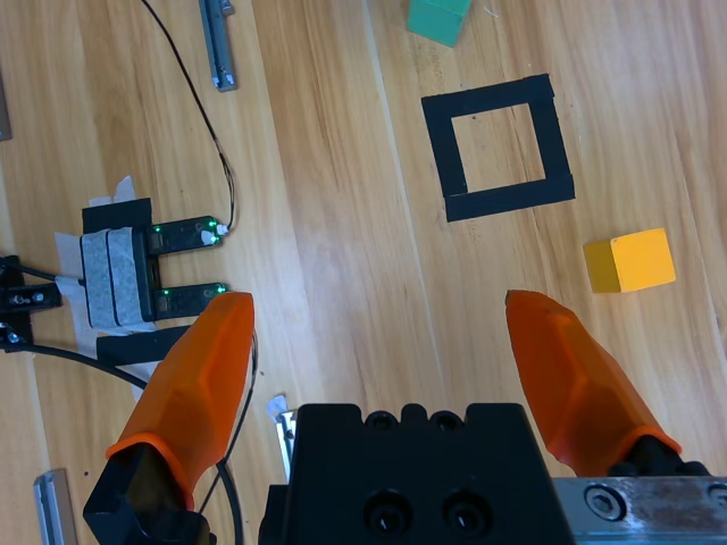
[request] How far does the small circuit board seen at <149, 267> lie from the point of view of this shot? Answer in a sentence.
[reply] Looking through the camera, the small circuit board seen at <149, 267> is about 34.1 cm away.
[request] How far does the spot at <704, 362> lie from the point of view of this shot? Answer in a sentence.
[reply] Looking through the camera, the spot at <704, 362> is about 34.1 cm away.
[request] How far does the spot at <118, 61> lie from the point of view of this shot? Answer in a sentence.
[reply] Looking through the camera, the spot at <118, 61> is about 36.0 cm away.
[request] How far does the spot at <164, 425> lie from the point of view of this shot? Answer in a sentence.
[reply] Looking through the camera, the spot at <164, 425> is about 9.0 cm away.
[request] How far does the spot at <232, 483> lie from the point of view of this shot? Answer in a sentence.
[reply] Looking through the camera, the spot at <232, 483> is about 34.5 cm away.
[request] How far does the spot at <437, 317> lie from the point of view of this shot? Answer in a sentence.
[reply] Looking through the camera, the spot at <437, 317> is about 34.7 cm away.
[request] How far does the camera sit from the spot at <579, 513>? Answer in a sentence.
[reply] The spot at <579, 513> appears at a camera distance of 7.2 cm.
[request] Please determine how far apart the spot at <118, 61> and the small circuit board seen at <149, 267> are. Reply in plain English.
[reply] Straight-line distance, the spot at <118, 61> to the small circuit board seen at <149, 267>: 17.3 cm.
